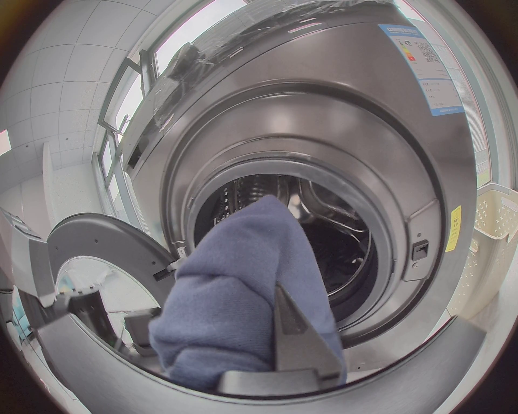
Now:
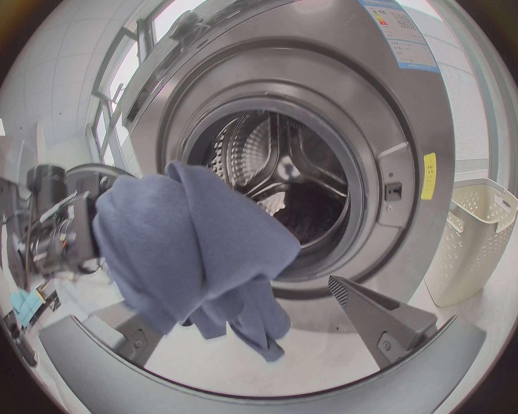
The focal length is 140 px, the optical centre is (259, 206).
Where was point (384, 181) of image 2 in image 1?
[412, 241]
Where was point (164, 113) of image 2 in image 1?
[167, 165]
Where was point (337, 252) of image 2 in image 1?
[361, 309]
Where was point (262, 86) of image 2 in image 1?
[278, 143]
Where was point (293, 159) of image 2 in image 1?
[303, 198]
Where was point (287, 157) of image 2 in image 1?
[296, 196]
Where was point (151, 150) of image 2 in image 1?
[155, 201]
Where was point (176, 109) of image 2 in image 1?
[180, 163]
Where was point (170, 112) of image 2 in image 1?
[173, 165]
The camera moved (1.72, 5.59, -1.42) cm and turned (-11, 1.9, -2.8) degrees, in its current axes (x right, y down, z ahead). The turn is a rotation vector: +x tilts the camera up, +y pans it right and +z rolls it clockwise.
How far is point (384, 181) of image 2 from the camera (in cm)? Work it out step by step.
In image 1: (412, 241)
Lens distortion: too large to triangulate
Estimated depth ≈ 13.0 cm
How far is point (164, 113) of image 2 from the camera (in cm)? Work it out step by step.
In image 1: (167, 165)
Lens distortion: too large to triangulate
Estimated depth ≈ 19.5 cm
